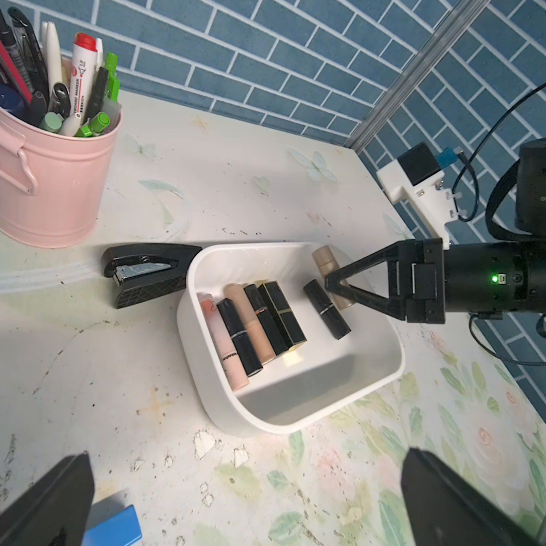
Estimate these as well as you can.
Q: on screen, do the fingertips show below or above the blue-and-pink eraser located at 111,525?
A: above
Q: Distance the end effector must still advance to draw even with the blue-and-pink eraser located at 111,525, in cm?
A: 5.5 cm
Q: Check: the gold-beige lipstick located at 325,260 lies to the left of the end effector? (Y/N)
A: N
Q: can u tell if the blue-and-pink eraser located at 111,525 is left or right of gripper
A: left
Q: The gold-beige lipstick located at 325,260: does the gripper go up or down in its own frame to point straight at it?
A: down
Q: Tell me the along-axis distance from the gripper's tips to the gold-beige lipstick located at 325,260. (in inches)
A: 10.4 in
